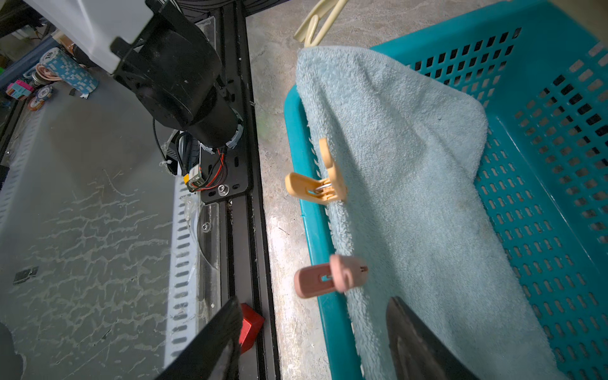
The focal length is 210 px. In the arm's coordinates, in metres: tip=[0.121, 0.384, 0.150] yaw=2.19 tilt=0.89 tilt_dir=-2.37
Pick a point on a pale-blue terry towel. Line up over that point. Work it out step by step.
Pale-blue terry towel: at (411, 184)
Going straight down, the gripper lands at: (323, 303)
Gap right in the picture ≈ 0.075 m
Gap up in the picture ≈ 0.090 m
Picture right, in the arm's axes = (cos(yaw), sin(yaw)) = (cos(2.19), sin(2.19)) = (-0.580, 0.814)
Picture up, in the arm's axes = (-sin(yaw), cos(yaw)) = (-0.814, -0.580)
Move = gap right * picture right + gap up * picture up = 0.075 * (-0.580, 0.814) + 0.090 * (-0.814, -0.580) = (-0.117, 0.009) m
Goal = tip + move = (0.121, 0.384) + (-0.117, 0.009) = (0.004, 0.393) m
Distance to move = sqrt((-0.117)^2 + 0.009^2) = 0.117 m
Lined up before moving (within 0.02 m)? 0.117 >= 0.02, so no
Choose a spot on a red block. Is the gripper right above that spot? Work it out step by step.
Red block: at (250, 324)
Going straight down, the gripper lands at: (323, 303)
Gap right in the picture ≈ -0.081 m
Gap up in the picture ≈ -0.022 m
Picture right, in the arm's axes = (cos(yaw), sin(yaw)) = (cos(2.19), sin(2.19)) = (-0.580, 0.814)
Picture up, in the arm's axes = (-sin(yaw), cos(yaw)) = (-0.814, -0.580)
Move = gap right * picture right + gap up * picture up = -0.081 * (-0.580, 0.814) + (-0.022) * (-0.814, -0.580) = (0.065, -0.053) m
Goal = tip + move = (0.121, 0.384) + (0.065, -0.053) = (0.186, 0.331) m
Distance to move = sqrt(0.065^2 + (-0.053)^2) = 0.084 m
Lined up (within 0.02 m)? 0.084 >= 0.02, so no
